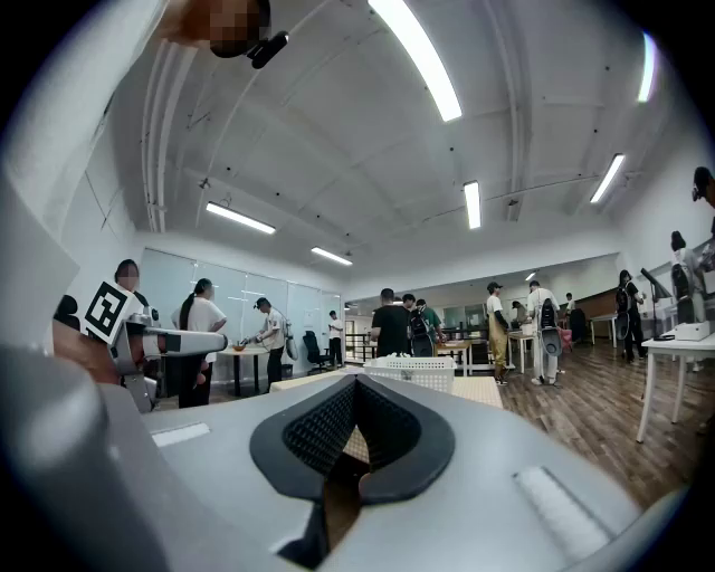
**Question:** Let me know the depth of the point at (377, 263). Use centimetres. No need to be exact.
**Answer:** 494 cm

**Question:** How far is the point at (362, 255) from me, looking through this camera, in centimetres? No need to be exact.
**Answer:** 527 cm

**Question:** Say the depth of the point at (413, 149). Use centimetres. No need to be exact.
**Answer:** 201 cm

